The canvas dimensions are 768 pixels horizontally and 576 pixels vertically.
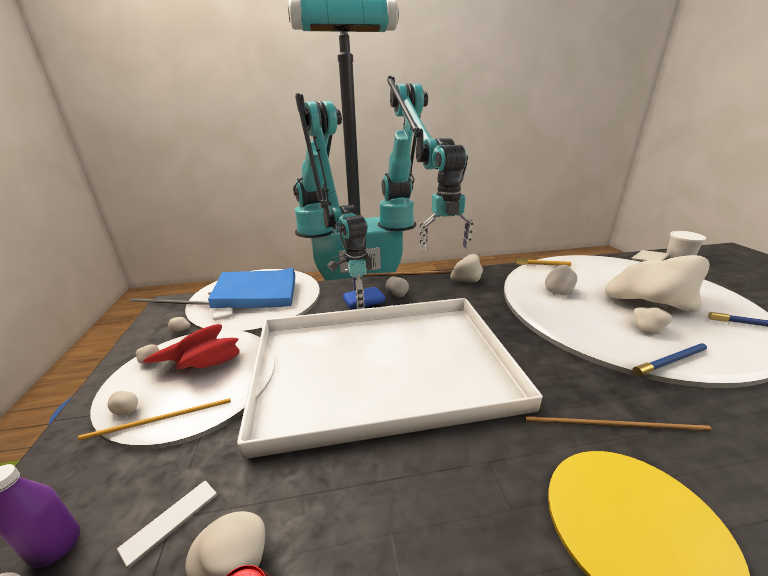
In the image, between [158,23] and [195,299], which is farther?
[158,23]

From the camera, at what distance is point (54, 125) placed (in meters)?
2.314

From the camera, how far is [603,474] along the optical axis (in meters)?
0.629

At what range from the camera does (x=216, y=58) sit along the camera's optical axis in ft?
7.846

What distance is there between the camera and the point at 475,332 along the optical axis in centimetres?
103.2

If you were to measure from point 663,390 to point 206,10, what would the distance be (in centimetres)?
304.1

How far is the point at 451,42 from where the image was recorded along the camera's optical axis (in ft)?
8.492

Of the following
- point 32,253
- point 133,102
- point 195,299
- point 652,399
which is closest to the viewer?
point 652,399

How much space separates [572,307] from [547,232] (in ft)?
8.581

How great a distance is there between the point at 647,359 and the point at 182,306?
1376mm

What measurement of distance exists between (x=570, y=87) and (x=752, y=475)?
121.59 inches

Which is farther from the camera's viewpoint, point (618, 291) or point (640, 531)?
point (618, 291)

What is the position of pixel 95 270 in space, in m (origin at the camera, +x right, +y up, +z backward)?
(-2.083, 0.126, -2.578)

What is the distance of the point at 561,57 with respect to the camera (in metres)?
2.763

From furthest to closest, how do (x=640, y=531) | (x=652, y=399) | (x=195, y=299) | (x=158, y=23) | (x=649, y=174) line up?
(x=649, y=174) > (x=158, y=23) > (x=195, y=299) > (x=652, y=399) > (x=640, y=531)

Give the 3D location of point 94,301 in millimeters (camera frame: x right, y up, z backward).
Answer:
(-2054, -96, -2534)

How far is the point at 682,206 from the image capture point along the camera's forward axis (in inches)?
112.74

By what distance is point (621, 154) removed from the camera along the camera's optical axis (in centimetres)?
321.7

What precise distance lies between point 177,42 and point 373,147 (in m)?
1.438

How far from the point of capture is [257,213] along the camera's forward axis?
2.894 m

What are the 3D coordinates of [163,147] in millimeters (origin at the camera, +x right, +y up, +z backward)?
(-1587, 1011, -2570)

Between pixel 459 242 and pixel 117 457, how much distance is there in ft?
9.859
